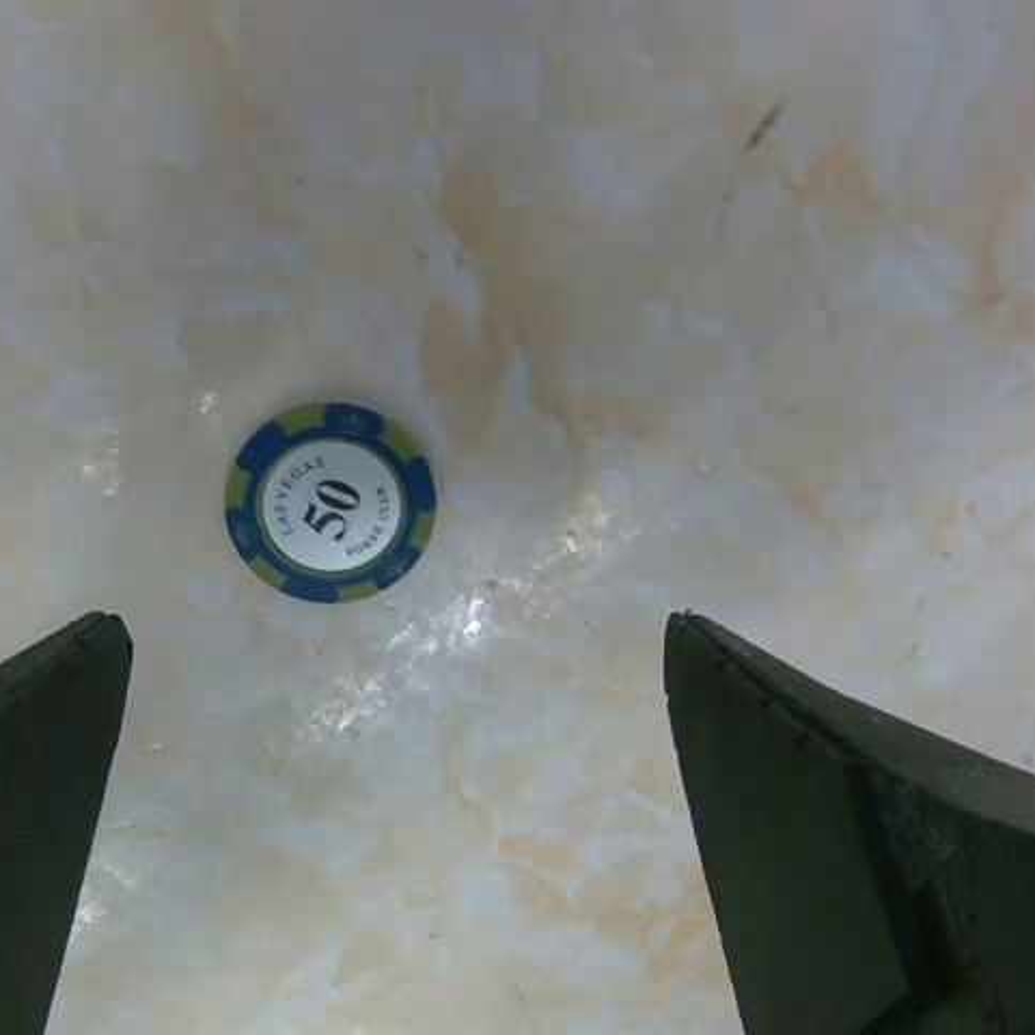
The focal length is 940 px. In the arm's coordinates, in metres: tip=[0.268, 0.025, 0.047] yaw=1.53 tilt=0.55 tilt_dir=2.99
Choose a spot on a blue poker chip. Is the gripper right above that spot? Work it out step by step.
Blue poker chip: at (328, 484)
Going straight down, the gripper lands at: (380, 559)
Gap right in the picture ≈ -0.010 m
Gap up in the picture ≈ 0.016 m
Picture right, in the arm's axes = (cos(yaw), sin(yaw)) = (cos(1.53), sin(1.53)) = (0.041, 0.999)
Picture up, in the arm's axes = (-sin(yaw), cos(yaw)) = (-0.999, 0.041)
Move = gap right × picture right + gap up × picture up = -0.010 × (0.041, 0.999) + 0.016 × (-0.999, 0.041) = (-0.016, -0.009) m
Target = tip + move = (0.268, 0.025) + (-0.016, -0.009) = (0.252, 0.016) m
Distance to move = √((-0.016)² + (-0.009)²) = 0.018 m
Lined up (within 0.02 m)? 0.018 < 0.02, so yes
